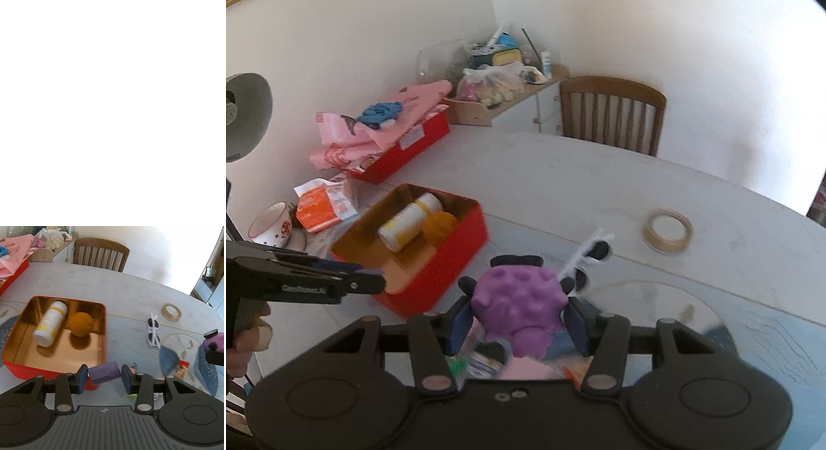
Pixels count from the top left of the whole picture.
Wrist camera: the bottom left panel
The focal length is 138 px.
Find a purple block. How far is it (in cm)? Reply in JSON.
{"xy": [105, 375], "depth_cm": 12.4}
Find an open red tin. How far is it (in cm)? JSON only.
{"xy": [14, 366], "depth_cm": 18.7}
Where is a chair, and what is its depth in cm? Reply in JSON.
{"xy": [100, 256], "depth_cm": 104.8}
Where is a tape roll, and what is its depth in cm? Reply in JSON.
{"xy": [171, 313], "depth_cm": 46.5}
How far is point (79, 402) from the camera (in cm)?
22.9
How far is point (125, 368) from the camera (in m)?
0.125
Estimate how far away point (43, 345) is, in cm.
26.8
